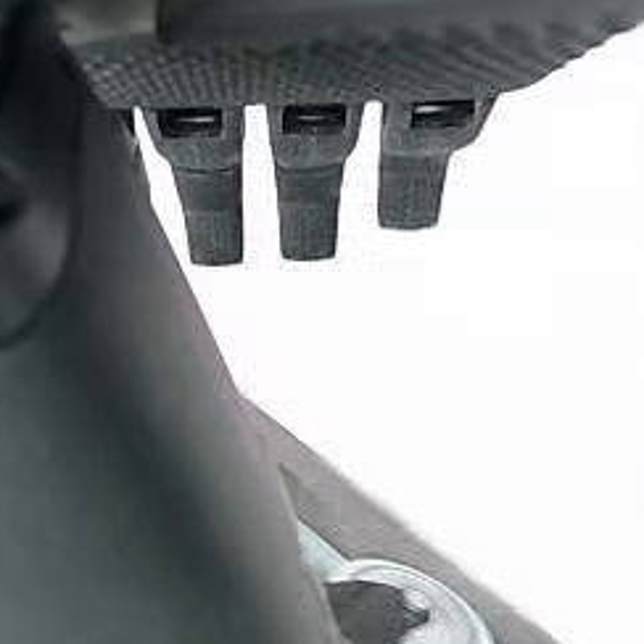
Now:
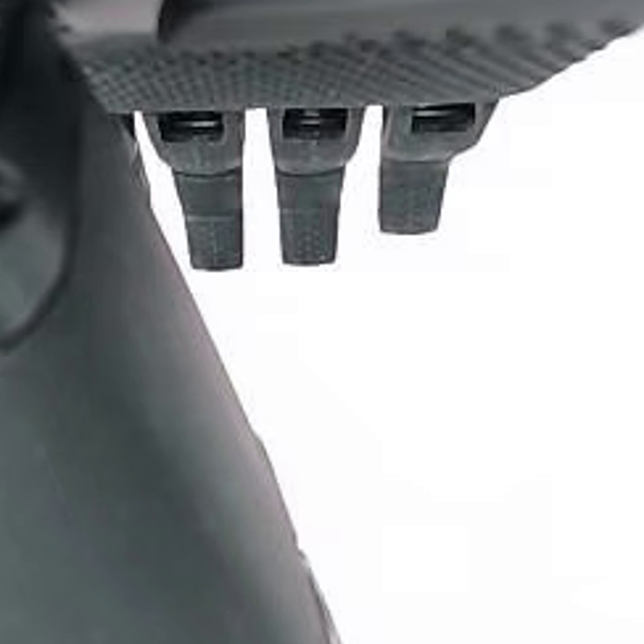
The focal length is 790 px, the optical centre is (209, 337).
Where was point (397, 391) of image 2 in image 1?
[440, 252]
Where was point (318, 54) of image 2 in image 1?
on the gripper
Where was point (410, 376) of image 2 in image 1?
[451, 235]
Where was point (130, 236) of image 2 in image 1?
on the gripper
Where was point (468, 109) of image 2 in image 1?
on the gripper
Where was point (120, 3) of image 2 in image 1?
on the gripper
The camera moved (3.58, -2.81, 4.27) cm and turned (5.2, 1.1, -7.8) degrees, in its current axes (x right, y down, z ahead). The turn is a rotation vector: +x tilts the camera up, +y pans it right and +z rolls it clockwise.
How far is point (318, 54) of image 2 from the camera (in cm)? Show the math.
Match in image 1: it moves with the camera, so can't triangulate
Estimated depth ≈ 8.3 cm
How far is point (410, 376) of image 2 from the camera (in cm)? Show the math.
Match in image 1: (451, 235)
Lens distortion: small
Without the rotation = (451, 235) rotated by (-5.2, -1.1, 7.8) degrees = (440, 340)
Shift in y = 340 - 376 = -36 px
Pixels from centre = 340 - 337 = 3 px
Depth = (focal length × move down - pixels from centre × move ahead) / shift = (790 × (-2.81) - 3 × 4.27) / (-36) = (-2219.9 - 12.81) / (-36) = -2232.71 / (-36) = 62.0 cm
